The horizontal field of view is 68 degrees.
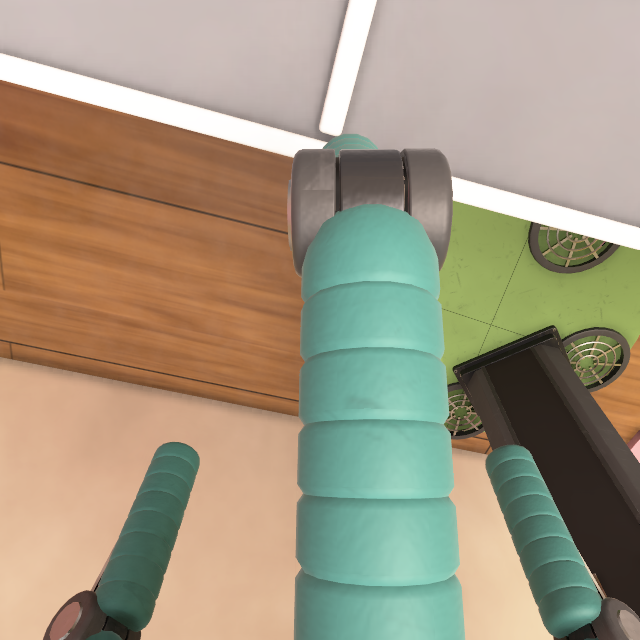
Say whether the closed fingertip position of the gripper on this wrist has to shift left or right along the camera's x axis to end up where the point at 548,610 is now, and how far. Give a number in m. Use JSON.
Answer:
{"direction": "right", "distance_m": 0.044}

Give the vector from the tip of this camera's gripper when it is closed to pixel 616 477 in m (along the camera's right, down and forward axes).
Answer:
(0.329, 0.161, 0.403)

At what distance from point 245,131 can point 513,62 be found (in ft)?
0.220

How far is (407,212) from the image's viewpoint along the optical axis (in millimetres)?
46

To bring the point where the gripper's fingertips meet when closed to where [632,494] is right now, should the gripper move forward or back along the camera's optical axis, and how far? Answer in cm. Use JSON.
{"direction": "forward", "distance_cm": 38.3}

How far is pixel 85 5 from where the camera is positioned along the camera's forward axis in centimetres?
10.9

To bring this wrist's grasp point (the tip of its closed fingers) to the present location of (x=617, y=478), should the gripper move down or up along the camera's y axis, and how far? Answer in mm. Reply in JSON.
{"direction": "down", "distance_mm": 162}

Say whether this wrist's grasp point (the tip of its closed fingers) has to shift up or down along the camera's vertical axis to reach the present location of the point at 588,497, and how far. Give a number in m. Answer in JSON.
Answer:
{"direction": "down", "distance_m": 0.184}

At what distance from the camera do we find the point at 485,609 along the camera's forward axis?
88.8 centimetres

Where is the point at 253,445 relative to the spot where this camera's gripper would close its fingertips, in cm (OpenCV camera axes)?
(-15.8, 26.9, 94.6)

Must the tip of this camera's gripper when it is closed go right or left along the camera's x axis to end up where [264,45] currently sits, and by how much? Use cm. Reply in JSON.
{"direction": "left", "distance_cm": 2.0}

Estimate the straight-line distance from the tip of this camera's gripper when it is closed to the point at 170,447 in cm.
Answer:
5.5

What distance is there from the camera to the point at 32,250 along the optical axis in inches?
37.80

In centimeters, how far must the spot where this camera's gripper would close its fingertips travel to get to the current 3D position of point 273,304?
89.6

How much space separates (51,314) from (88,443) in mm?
299

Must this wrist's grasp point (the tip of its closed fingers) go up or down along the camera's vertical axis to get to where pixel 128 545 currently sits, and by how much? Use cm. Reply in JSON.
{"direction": "down", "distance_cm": 3.7}

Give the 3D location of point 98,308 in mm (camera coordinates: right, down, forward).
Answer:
(-484, -25, 1031)

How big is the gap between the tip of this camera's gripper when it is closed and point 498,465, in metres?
0.052

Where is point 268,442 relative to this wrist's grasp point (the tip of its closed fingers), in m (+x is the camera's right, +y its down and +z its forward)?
(-0.126, 0.267, 0.964)

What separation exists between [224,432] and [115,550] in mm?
1007
